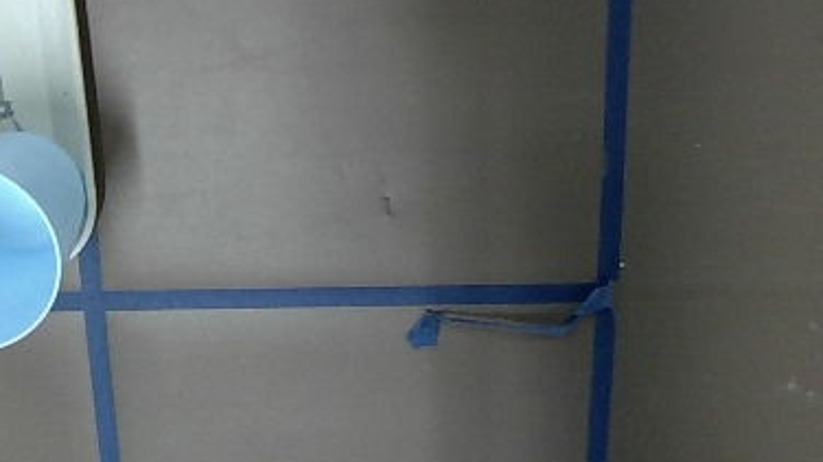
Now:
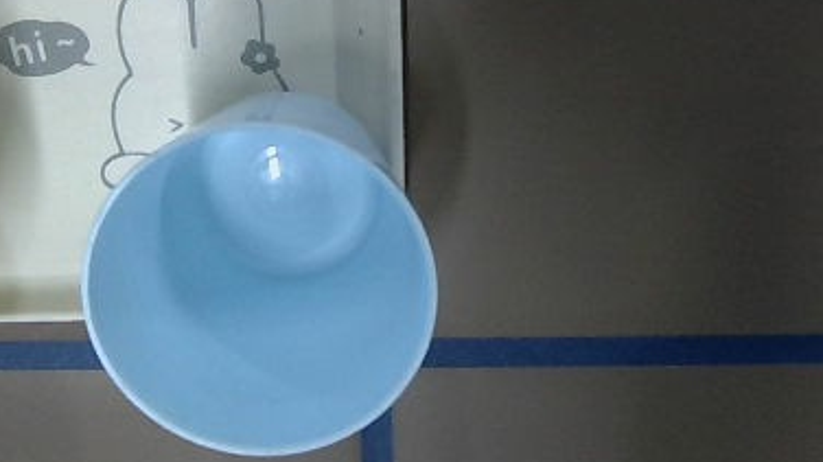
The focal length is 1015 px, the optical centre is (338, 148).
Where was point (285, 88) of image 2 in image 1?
[19, 129]
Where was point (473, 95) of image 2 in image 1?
[141, 132]
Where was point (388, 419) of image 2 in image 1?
[103, 344]
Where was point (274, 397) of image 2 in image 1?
out of view
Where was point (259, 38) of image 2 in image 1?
[0, 97]
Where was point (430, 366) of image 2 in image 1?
[128, 309]
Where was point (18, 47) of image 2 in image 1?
out of view
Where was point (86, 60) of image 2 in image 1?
out of view
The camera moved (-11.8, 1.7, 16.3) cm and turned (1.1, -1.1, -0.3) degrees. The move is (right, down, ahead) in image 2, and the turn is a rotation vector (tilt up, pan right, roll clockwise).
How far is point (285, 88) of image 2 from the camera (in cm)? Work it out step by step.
Same point in image 1: (19, 129)
Lens distortion: small
With the camera's turn undone = (19, 129) rotated by (-1.1, 1.1, 0.3) degrees = (40, 147)
Parallax in x = 40 - 285 = -245 px
Pixels from centre = 40 - 338 = -298 px
Depth = (focal length × move right - pixels from centre × move ahead) / parallax = (1015 × (-11.8) - (-298) × 16.3) / (-245) = (-11977 - (-4857.4)) / (-245) = -7119.6 / (-245) = 29.1 cm
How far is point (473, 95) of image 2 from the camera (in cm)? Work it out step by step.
Same point in image 1: (141, 132)
Lens distortion: small
With the camera's turn undone = (141, 132) rotated by (-1.1, 1.1, 0.3) degrees = (161, 151)
Parallax in x = 161 - 473 = -312 px
Pixels from centre = 161 - 338 = -177 px
Depth = (focal length × move right - pixels from centre × move ahead) / parallax = (1015 × (-11.8) - (-177) × 16.3) / (-312) = (-11977 - (-2885.1)) / (-312) = -9091.9 / (-312) = 29.1 cm
